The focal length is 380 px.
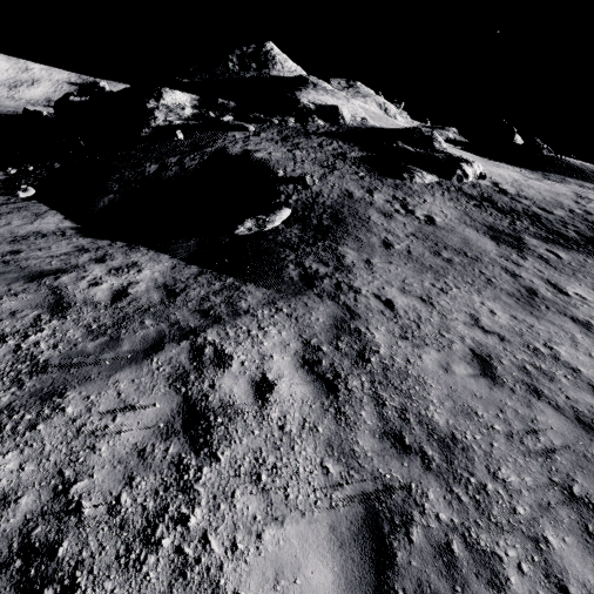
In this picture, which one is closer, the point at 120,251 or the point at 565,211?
the point at 120,251

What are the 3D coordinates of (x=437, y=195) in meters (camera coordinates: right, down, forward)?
(7.06, -5.17, 18.81)

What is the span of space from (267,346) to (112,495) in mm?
3199

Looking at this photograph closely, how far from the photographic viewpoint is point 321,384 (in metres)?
6.02

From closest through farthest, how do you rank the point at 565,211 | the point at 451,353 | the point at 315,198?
the point at 451,353
the point at 315,198
the point at 565,211

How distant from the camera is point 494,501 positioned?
4625 millimetres

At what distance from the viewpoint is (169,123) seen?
26922 mm

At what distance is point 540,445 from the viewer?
5.42m

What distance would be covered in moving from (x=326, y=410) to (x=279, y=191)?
12.2 meters

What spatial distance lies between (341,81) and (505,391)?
65.9 m

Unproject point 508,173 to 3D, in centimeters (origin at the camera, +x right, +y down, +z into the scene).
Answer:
(1597, -942, 2820)

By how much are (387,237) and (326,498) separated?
9.83 metres

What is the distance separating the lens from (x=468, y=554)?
4.09 metres

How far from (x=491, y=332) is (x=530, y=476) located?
3644 mm

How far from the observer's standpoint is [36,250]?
9881 millimetres

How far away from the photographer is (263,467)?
458 cm

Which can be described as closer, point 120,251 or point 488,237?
point 120,251

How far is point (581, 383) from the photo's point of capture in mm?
6877

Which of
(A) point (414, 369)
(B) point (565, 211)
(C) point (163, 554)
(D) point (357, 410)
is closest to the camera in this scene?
(C) point (163, 554)

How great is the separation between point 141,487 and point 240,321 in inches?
135

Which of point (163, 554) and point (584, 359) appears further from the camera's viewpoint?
point (584, 359)

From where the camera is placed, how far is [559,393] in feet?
21.3

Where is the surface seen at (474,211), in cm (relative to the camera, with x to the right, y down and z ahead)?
(823, -399, 1737)
